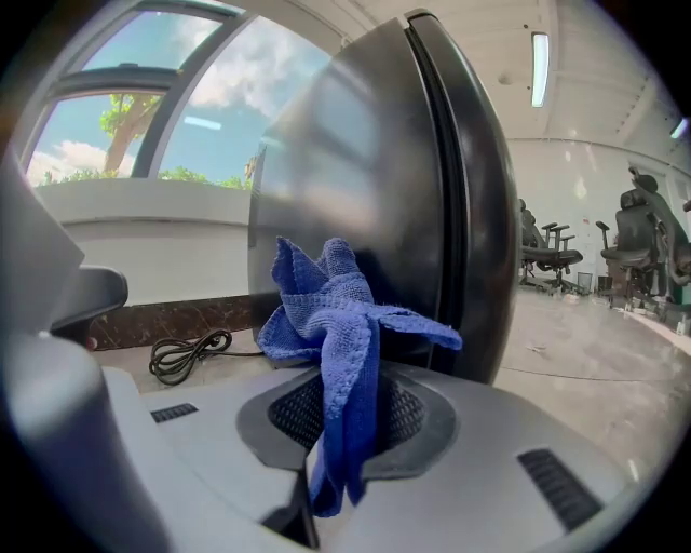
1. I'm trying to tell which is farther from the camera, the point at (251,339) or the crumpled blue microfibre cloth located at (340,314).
It's the point at (251,339).
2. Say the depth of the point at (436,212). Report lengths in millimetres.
It's about 85 millimetres away.
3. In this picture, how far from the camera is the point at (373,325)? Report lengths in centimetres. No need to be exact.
It's about 8 centimetres away.
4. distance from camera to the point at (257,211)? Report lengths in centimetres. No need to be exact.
That's 24 centimetres.
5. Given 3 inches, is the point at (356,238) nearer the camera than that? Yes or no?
no
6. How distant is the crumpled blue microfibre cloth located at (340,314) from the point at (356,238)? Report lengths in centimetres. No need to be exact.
They're about 6 centimetres apart.
